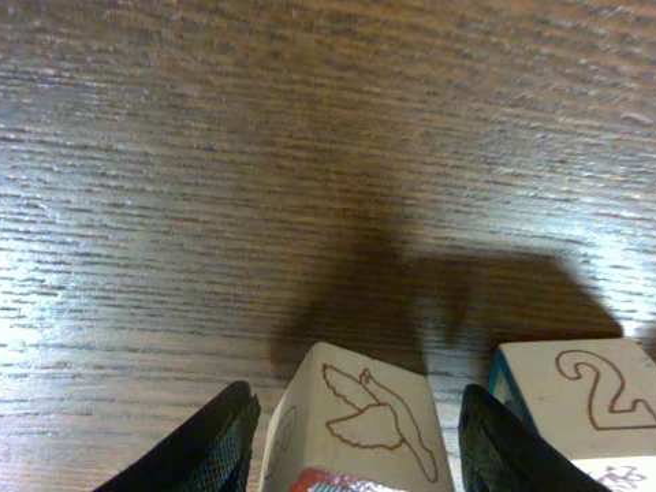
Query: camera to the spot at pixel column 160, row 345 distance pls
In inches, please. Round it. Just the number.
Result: 4
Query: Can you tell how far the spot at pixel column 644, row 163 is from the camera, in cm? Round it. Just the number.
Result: 8
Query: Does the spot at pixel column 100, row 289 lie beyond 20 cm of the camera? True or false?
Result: False.
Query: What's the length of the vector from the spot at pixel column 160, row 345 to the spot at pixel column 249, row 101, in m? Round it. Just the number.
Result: 0.06
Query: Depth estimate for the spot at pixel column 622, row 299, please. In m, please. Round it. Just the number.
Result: 0.09
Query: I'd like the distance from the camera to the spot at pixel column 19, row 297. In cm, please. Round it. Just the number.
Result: 9
